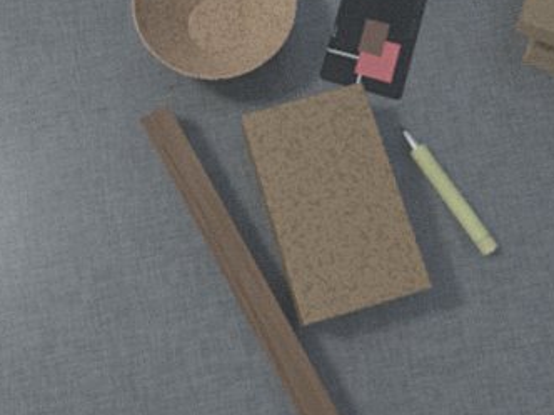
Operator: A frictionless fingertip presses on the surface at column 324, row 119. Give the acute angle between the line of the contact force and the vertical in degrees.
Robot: 0°.
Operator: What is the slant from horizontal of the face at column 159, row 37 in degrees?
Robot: 51°.
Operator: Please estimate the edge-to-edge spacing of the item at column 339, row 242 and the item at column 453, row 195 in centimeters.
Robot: 2.1 centimetres.
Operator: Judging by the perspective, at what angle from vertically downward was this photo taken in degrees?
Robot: 10°.
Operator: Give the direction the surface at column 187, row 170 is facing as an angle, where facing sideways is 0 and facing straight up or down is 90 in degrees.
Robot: 90°.
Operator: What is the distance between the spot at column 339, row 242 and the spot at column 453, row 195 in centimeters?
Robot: 8.4 centimetres.
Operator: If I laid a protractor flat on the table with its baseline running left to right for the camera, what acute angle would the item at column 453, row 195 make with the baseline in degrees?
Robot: 56°.
